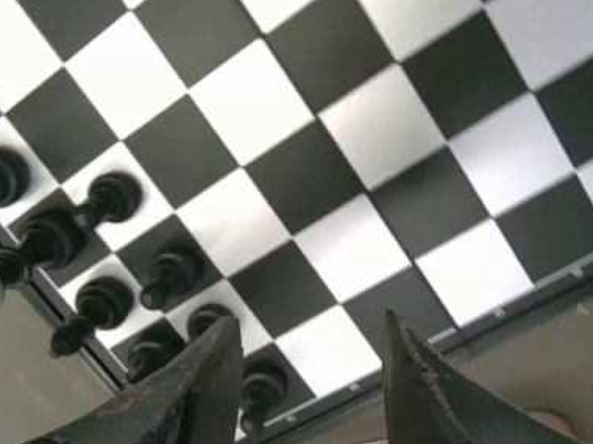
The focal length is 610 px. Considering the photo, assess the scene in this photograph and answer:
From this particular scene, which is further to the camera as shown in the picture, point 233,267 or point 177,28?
point 233,267

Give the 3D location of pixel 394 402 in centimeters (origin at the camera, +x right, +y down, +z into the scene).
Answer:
(2.0, 3.7, 12.2)

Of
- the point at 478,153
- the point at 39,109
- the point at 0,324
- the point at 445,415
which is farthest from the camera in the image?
the point at 0,324

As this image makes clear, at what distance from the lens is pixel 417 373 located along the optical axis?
0.103 m

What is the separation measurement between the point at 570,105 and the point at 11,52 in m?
0.214

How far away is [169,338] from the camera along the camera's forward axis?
278 mm

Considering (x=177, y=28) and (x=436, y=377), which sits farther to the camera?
(x=177, y=28)

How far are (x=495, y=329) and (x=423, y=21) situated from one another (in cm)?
12.8

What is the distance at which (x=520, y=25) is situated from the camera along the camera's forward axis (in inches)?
8.44

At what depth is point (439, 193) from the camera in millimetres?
238

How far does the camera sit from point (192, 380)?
100 millimetres

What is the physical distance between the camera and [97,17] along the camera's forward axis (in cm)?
23.6

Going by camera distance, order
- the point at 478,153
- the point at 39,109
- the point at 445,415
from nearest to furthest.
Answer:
the point at 445,415 < the point at 478,153 < the point at 39,109

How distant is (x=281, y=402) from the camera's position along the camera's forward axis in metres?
0.276

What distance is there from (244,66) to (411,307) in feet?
0.389

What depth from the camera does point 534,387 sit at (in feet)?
0.926

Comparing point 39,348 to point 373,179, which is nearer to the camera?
point 373,179

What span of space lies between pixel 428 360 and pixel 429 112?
0.139m

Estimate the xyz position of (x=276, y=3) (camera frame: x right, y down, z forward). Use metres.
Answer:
(-0.007, -0.079, 0.224)

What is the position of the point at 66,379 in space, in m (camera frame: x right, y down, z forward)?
(-0.120, 0.082, 0.320)

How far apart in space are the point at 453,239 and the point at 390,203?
0.096ft

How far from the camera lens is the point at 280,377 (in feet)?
0.898

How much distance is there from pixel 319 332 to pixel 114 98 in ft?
0.419
